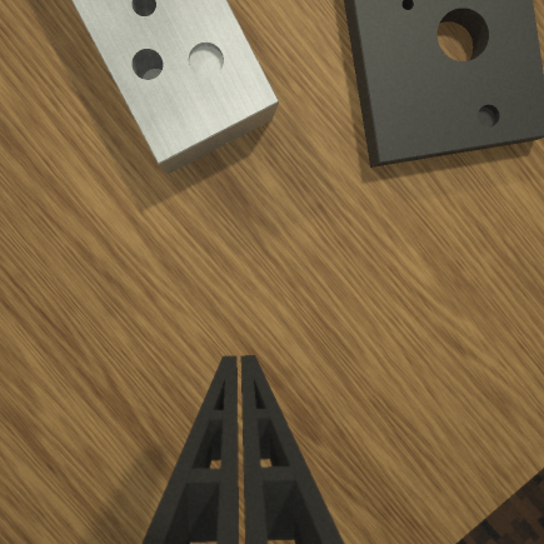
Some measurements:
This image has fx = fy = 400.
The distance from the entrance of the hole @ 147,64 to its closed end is 0.020 metres.
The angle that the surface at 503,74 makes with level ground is 0°.
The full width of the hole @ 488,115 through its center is 0.010 metres.
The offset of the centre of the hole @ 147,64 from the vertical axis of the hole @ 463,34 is 0.143 metres.
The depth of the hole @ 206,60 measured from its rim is 0.003 metres.
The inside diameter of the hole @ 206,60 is 0.015 metres.
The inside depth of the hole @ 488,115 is 0.004 metres.
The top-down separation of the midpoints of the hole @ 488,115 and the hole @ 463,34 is 0.039 metres.
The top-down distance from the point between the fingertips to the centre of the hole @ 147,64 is 0.113 metres.
